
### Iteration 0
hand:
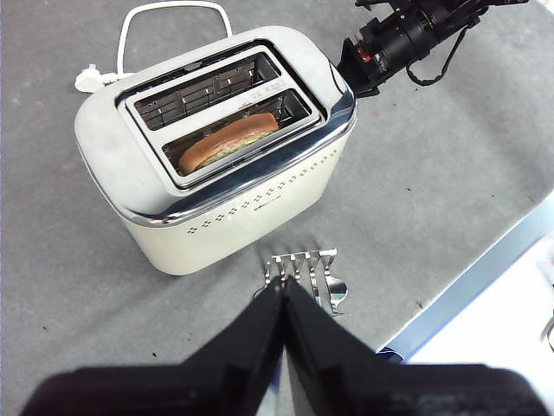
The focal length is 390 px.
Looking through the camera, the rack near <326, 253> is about 507 millimetres away.
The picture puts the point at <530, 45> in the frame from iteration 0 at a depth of 719 millimetres.
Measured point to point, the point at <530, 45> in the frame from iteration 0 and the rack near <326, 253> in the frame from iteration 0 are 575 millimetres apart.

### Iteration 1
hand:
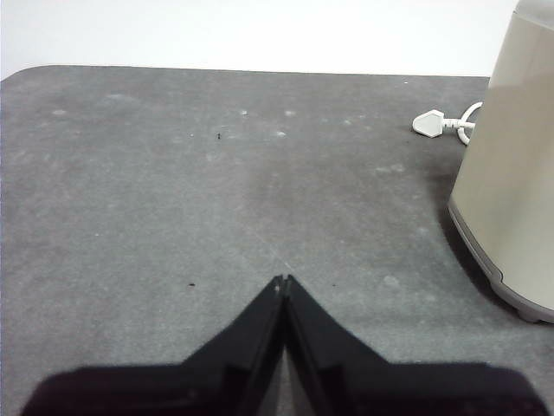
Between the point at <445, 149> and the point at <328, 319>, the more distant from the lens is the point at <445, 149>.
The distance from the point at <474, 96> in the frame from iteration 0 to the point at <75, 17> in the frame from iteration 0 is 657 millimetres.
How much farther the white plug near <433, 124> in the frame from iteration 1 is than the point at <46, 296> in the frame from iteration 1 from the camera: 243 millimetres.
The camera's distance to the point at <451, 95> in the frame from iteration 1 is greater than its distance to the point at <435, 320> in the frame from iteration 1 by 374 millimetres.
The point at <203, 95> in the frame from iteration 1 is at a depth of 588 millimetres.
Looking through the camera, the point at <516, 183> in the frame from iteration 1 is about 245 millimetres away.
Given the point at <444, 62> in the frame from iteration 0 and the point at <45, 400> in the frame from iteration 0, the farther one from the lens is the point at <444, 62> in the frame from iteration 0.
